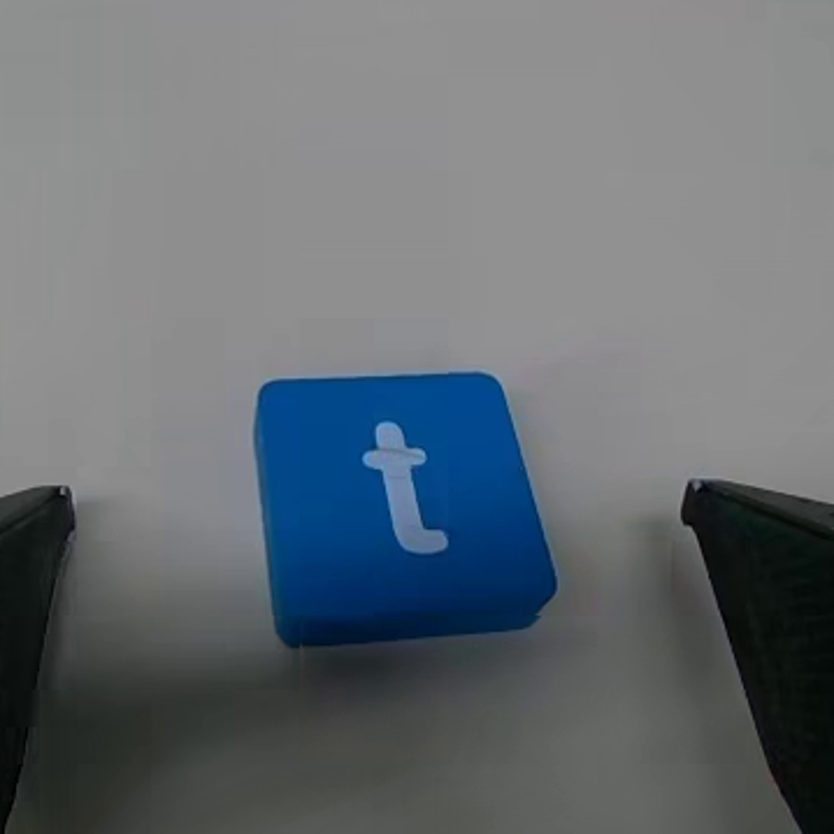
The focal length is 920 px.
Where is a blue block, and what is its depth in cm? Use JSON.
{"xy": [400, 509], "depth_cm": 10.3}
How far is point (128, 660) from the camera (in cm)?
10.5
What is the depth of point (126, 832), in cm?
9.4
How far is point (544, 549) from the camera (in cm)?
10.2
